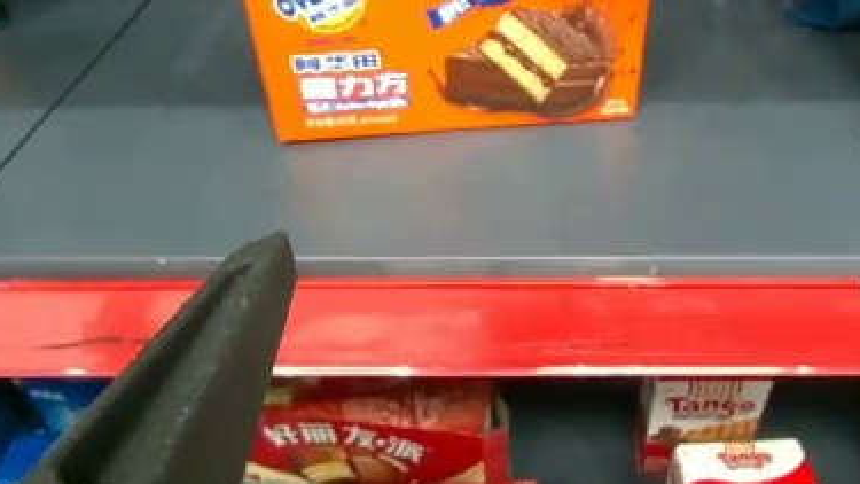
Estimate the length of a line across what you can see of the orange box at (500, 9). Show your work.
True size ≈ 18.0 cm
Opposite edges: (249, 17), (647, 5)
Apparent size = √((647 − 249)² + (17 − 5)²) = 398 px
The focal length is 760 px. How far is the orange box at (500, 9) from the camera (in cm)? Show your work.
Distance = focal length × true size ÷ apparent size = 760 × 18.0 ÷ 398 = 34.4 cm
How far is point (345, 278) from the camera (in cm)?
30.9
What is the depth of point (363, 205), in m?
0.334
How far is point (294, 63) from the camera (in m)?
0.339
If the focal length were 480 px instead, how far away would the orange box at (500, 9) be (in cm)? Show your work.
Distance = focal length × true size ÷ apparent size = 480 × 18.0 ÷ 398 = 21.7 cm
